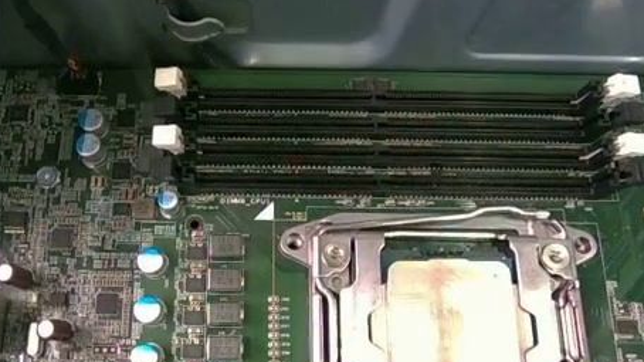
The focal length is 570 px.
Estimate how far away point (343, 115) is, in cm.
19.2
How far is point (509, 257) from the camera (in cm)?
17.6
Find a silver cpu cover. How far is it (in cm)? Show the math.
Location: (450, 342)
Opposite edges: (312, 343), (584, 333)
Size in pixels = √((584 - 312)² + (343 - 333)²) = 272 px
True size ≈ 8.3 cm
Depth = focal length × true size / size in pixels = 570 × 8.3 / 272 = 17.4 cm
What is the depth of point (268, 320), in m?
0.175
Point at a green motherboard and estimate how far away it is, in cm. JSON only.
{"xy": [78, 229], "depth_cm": 18.2}
